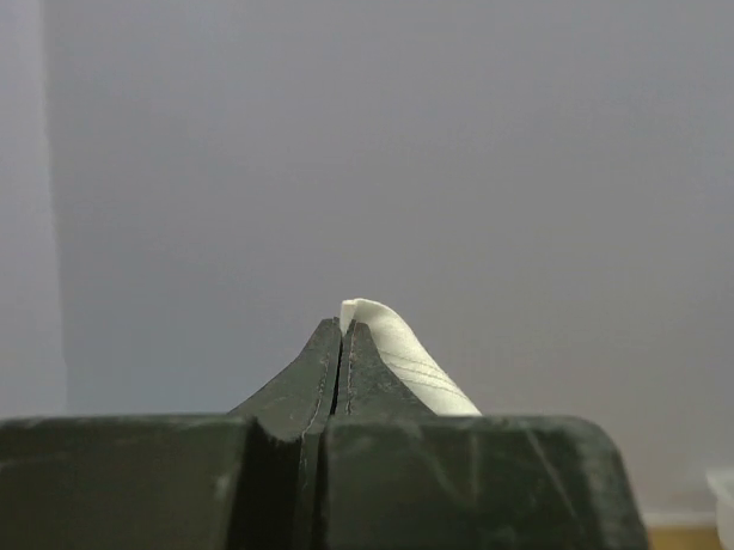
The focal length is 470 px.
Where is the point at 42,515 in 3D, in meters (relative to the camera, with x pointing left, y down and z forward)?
(0.021, 0.016, 0.030)

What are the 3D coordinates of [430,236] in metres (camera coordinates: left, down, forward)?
(-0.084, -0.051, 0.615)

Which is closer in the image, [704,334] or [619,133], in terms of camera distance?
[619,133]

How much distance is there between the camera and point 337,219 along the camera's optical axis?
59.5 centimetres

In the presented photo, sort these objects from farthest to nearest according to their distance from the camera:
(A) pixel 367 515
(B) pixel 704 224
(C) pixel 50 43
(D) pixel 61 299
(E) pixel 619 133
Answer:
(B) pixel 704 224, (E) pixel 619 133, (D) pixel 61 299, (C) pixel 50 43, (A) pixel 367 515

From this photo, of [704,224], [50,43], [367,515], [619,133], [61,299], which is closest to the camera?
[367,515]

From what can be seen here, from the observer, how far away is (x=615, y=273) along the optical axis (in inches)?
26.14

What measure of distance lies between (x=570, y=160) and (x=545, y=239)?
0.108m

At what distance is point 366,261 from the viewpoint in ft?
2.007

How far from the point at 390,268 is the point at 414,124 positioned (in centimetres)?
18.4

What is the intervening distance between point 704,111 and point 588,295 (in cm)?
28.8

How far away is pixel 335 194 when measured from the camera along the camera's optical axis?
1.932 ft

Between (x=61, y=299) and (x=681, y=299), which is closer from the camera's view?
(x=61, y=299)

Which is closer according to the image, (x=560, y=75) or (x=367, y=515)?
(x=367, y=515)

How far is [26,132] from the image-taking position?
46.3cm

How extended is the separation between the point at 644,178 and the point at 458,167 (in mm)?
265

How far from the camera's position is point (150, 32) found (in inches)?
20.91

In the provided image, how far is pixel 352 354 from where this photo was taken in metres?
0.110

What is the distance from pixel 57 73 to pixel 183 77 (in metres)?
0.135

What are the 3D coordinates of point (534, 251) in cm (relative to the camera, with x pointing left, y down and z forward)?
(-22.9, -3.2, 63.9)

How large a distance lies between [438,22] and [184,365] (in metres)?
0.536

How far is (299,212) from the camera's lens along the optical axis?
588mm

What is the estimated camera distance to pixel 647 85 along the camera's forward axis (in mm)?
608
